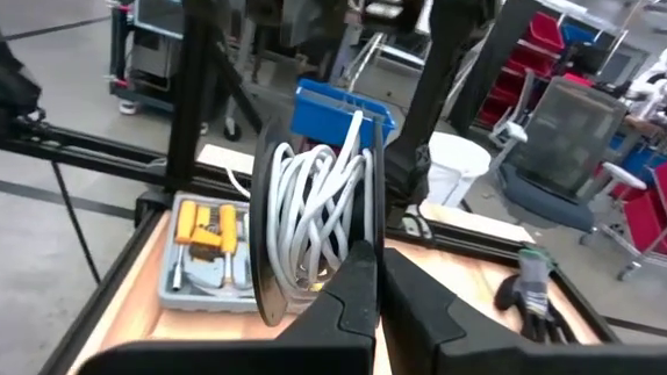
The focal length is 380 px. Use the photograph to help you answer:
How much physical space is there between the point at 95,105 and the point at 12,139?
2.053 meters

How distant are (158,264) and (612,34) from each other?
545.1cm

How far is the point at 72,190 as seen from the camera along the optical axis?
161.5 centimetres

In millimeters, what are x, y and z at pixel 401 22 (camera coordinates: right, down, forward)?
(44, -105, 241)

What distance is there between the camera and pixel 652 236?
246.9cm

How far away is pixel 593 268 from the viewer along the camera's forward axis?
8.387ft

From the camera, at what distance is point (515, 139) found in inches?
82.39

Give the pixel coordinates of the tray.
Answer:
[206,255]

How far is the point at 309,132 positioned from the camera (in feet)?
6.607

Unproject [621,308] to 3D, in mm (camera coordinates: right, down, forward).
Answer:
(1768, 743, 2228)

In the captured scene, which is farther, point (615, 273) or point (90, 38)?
point (90, 38)

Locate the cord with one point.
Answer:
(313, 218)

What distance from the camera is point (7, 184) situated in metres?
1.529

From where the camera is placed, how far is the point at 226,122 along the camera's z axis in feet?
8.069

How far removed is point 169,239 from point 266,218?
40.2 centimetres

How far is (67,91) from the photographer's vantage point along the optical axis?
234.3cm

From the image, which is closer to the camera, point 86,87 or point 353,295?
point 353,295

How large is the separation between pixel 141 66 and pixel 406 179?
7.275 feet

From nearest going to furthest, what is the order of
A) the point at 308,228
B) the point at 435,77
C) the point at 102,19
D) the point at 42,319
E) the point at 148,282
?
the point at 308,228 → the point at 148,282 → the point at 435,77 → the point at 42,319 → the point at 102,19
